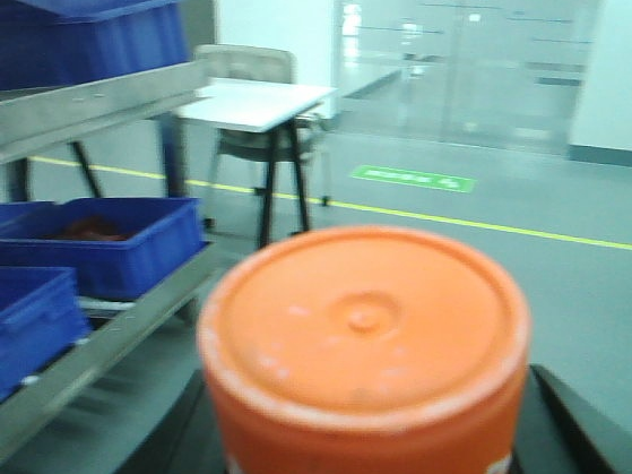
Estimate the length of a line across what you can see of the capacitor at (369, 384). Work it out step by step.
Physical size ≈ 4.2 cm
Edge pixels: (207, 384), (524, 384)
Size in pixels = 524 − 207 = 317 px
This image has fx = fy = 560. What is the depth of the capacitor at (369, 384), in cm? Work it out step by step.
Distance = focal length × physical size / size in pixels = 560 × 4.2 / 317 = 7.4 cm
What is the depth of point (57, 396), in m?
1.244
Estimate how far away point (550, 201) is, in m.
3.075
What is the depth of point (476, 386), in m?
0.070
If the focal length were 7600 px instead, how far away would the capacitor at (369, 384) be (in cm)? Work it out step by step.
Distance = focal length × physical size / size in pixels = 7600 × 4.2 / 317 = 100.7 cm
